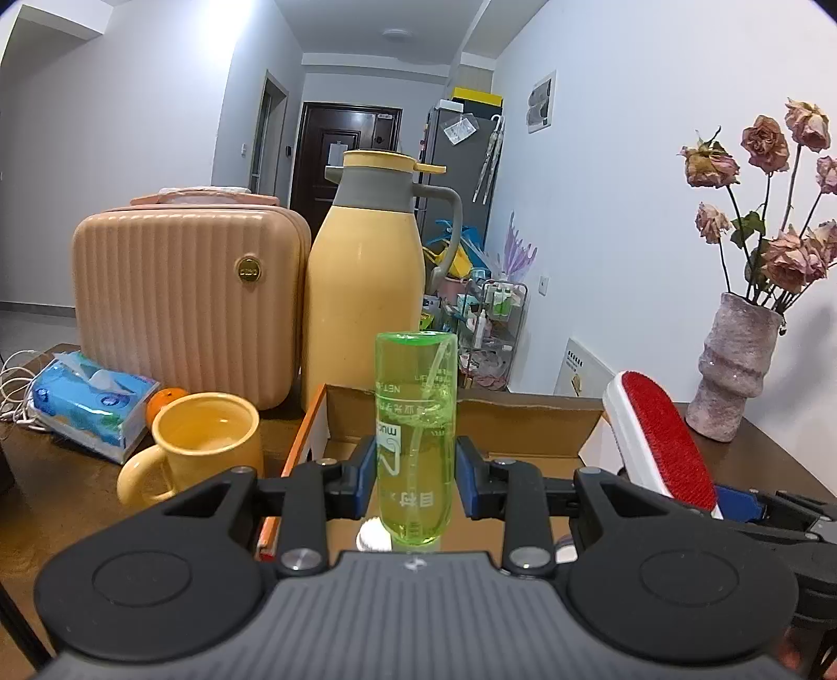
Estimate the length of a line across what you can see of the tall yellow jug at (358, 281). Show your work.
Physical span ≈ 13.2 cm
Opposite edges: (306, 272), (424, 294)
Span in pixels = √((424 - 306)² + (294 - 272)²) = 120 px
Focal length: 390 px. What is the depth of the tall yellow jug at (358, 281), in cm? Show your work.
Depth = focal length × physical span / span in pixels = 390 × 13.2 / 120 = 42.9 cm
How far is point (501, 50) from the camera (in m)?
2.596
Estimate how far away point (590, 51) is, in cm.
126.5
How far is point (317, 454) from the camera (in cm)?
35.9
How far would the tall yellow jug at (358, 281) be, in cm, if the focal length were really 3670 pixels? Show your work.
Depth = focal length × physical span / span in pixels = 3670 × 13.2 / 120 = 403.7 cm
